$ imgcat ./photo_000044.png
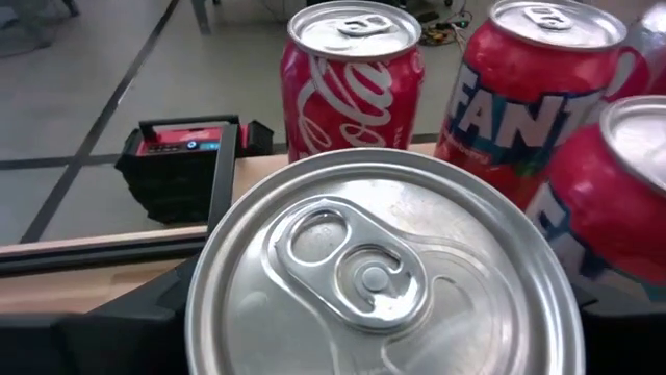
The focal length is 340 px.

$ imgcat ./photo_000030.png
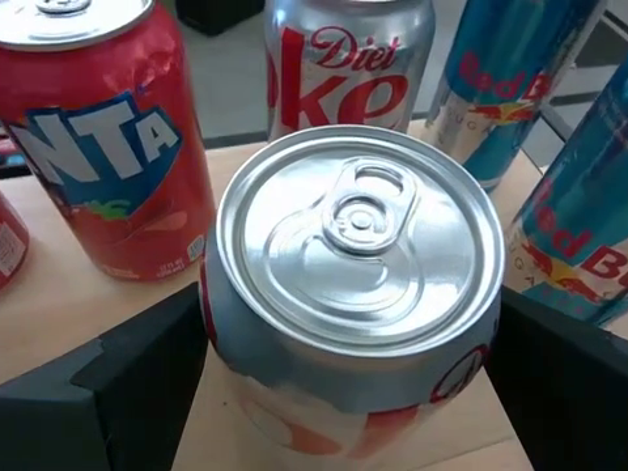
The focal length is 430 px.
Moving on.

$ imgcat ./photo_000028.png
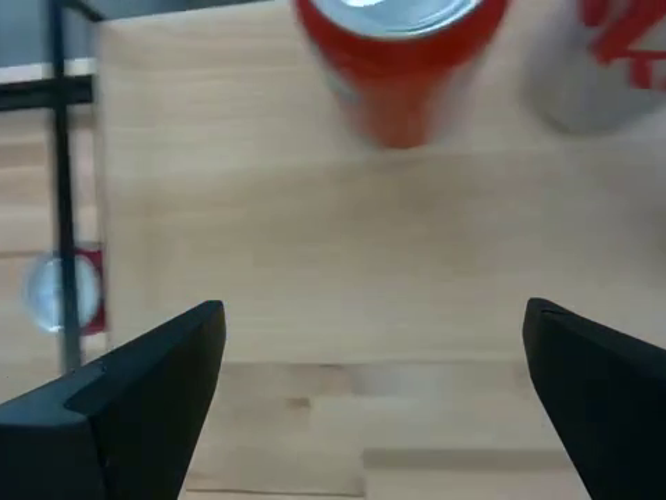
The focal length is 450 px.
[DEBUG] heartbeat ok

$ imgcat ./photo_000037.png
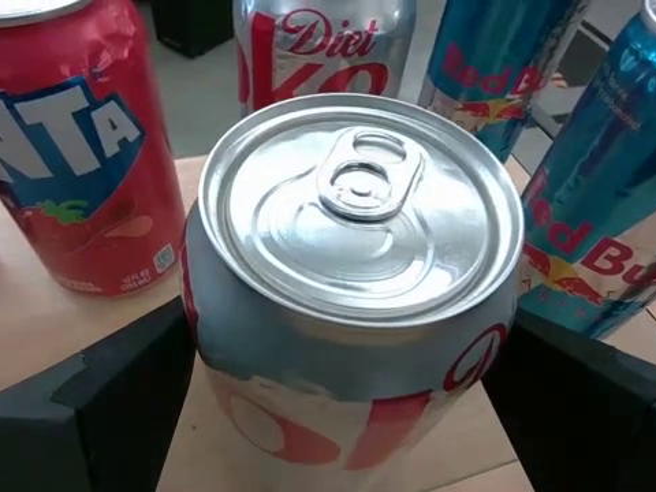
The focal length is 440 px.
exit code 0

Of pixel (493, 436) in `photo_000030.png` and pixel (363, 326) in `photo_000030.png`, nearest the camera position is pixel (363, 326) in `photo_000030.png`.
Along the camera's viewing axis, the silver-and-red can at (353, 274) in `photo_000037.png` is 74 mm out.
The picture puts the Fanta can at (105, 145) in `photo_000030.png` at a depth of 131 mm.
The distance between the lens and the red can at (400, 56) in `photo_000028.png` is 117 mm.
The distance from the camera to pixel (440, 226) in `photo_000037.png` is 82 mm.
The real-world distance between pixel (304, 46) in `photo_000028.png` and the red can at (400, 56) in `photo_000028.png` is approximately 138 mm.
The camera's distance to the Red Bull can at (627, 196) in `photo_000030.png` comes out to 119 mm.
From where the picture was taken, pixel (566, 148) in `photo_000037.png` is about 134 mm away.
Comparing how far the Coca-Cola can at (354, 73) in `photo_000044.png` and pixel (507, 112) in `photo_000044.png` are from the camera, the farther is pixel (507, 112) in `photo_000044.png`.
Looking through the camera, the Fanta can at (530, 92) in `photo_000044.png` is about 141 mm away.
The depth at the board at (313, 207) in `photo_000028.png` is 239 mm.
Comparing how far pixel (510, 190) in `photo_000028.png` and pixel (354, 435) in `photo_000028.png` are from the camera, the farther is pixel (354, 435) in `photo_000028.png`.
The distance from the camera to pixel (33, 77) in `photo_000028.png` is 414 mm.
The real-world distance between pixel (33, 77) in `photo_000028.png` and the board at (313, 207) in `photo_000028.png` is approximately 345 mm.
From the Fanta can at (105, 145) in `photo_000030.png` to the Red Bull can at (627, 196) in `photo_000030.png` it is 154 mm.
